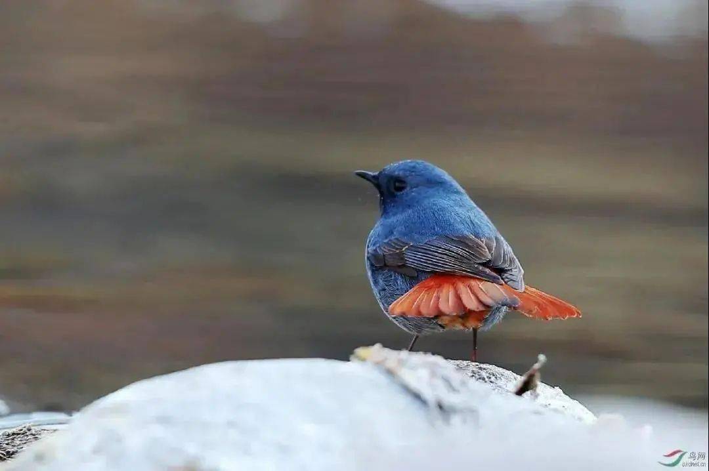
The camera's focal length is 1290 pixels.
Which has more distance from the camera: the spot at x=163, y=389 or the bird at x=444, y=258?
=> the bird at x=444, y=258
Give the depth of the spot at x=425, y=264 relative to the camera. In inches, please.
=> around 20.1 inches
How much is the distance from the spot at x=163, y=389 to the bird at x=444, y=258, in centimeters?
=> around 17.5 centimeters
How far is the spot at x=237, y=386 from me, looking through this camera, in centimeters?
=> around 35.9 centimeters
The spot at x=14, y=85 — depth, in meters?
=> around 0.731 meters
